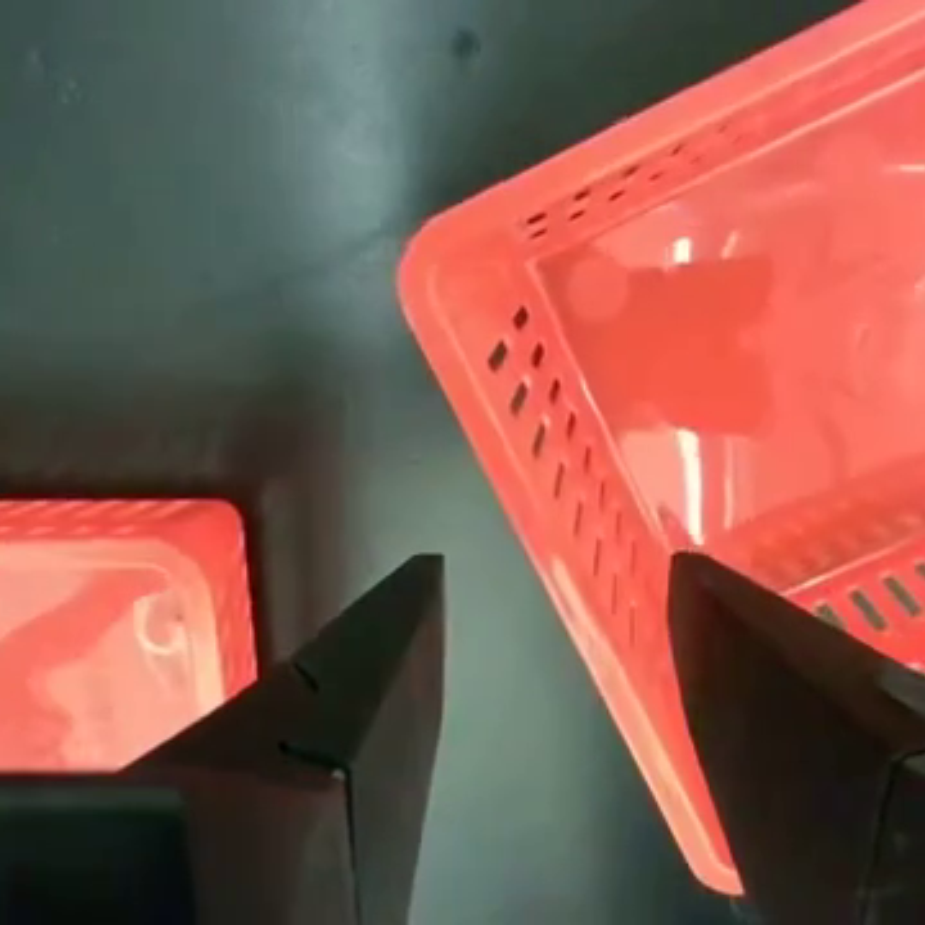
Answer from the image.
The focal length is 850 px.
Prompt: can u tell if the orange basket at [872, 335] is left or right of gripper
a. left
b. right
Response: b

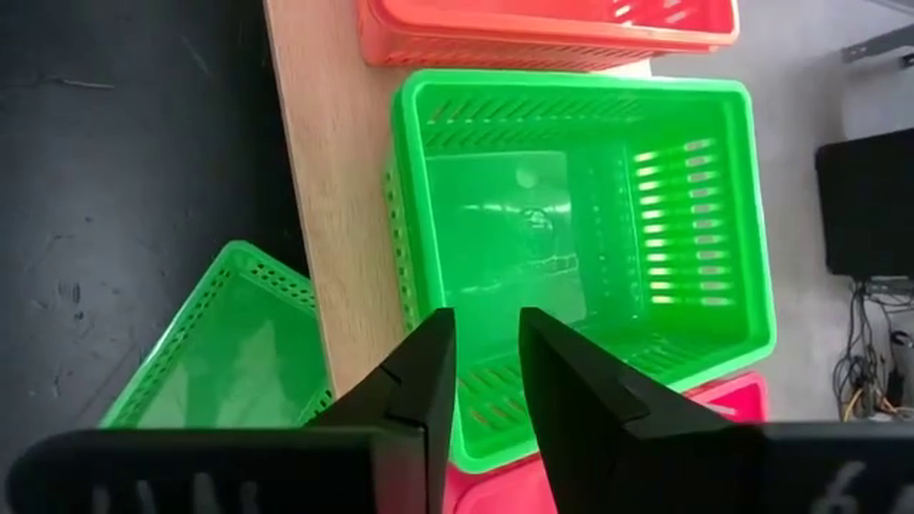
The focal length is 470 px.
Prompt: can u tell if the green basket at [607, 259] is left or right of gripper
a. right
b. left
Response: a

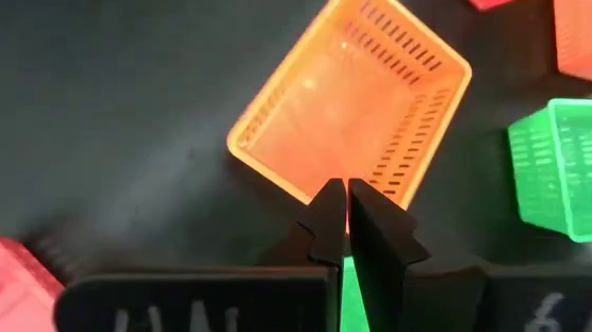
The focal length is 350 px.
Prompt: can u tell if the green basket at [586, 144] is left or right of gripper
a. left
b. right
Response: b

